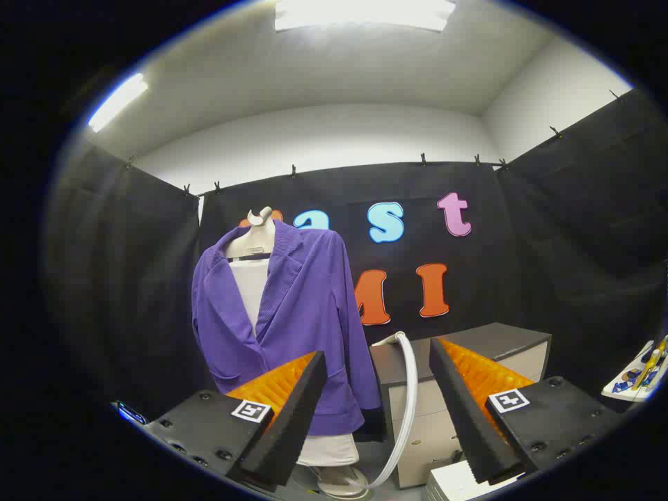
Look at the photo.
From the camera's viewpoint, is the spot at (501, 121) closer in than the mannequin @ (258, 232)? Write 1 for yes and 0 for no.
0
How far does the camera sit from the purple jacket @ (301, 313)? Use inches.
around 18.5 inches
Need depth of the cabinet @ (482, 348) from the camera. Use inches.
around 20.0 inches
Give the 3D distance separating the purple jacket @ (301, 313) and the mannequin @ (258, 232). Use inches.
around 10.4 inches
